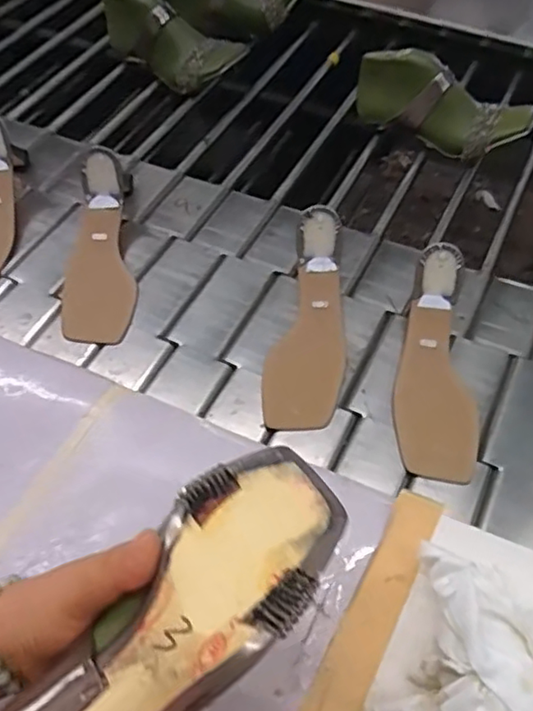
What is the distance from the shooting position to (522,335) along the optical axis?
59.1 cm

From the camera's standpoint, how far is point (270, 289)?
0.641m

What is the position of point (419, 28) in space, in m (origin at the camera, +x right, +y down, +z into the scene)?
(0.237, -0.503, 0.944)

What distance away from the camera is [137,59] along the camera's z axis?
87.4 centimetres

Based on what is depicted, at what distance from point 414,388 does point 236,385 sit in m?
0.167

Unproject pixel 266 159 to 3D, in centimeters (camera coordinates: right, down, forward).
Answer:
(0.3, -34.0, 108.3)

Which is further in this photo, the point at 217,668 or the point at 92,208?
the point at 92,208

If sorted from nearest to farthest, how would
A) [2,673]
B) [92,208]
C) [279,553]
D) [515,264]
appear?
[279,553] < [2,673] < [92,208] < [515,264]

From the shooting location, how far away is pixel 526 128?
705mm

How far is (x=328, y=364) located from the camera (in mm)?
571

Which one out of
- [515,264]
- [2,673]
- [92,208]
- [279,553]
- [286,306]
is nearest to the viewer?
[279,553]

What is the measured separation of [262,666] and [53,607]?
5.99 inches

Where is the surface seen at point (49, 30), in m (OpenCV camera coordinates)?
(-0.332, -0.502, 1.004)

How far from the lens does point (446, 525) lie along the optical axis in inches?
17.00

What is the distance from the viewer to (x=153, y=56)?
2.804ft

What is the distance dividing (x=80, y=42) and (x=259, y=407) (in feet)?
2.489

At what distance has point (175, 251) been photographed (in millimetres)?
677

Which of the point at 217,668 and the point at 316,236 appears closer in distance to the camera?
the point at 217,668

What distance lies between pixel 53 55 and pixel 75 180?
0.327 m

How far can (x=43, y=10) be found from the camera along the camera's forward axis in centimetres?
101.5

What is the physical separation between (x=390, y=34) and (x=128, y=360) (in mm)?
672

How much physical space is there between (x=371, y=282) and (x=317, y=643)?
38.2 cm

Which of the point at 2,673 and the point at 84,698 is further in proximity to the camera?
the point at 2,673
